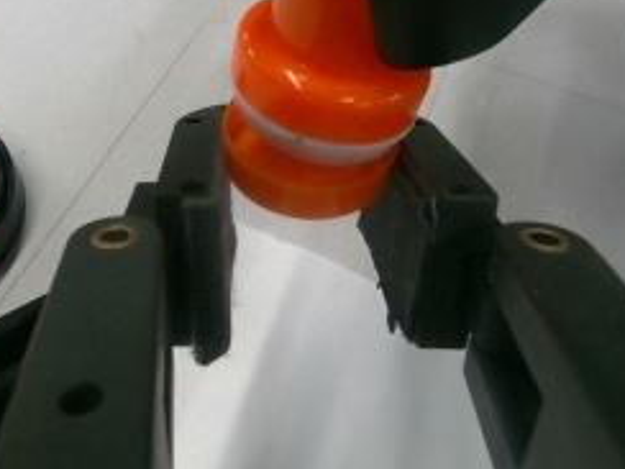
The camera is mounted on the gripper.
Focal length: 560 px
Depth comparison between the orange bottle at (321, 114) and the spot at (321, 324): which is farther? The more distant is the spot at (321, 324).
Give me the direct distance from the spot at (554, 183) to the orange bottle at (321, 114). 0.146 m
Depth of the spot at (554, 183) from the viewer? The spot at (554, 183) sits about 0.192 m away.
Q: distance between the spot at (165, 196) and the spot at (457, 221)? Around 0.040 m, point to point.
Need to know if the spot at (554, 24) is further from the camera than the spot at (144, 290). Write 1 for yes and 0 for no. 1
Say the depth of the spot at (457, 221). Approximately 0.078 m.
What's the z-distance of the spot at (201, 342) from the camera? Somewhere near 0.082 m.
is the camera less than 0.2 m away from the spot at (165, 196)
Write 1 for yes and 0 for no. 1
